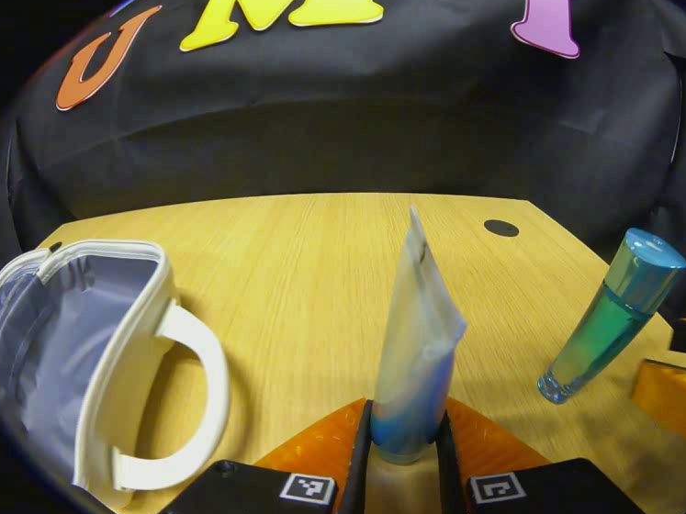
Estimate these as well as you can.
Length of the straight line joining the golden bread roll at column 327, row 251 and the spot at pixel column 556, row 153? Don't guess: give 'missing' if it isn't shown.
missing

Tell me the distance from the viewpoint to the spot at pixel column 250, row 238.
13.9 inches.

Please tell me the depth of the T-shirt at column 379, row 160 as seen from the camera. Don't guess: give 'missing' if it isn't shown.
missing

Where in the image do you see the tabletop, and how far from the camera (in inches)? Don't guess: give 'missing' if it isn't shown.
column 301, row 265, 11.9 inches

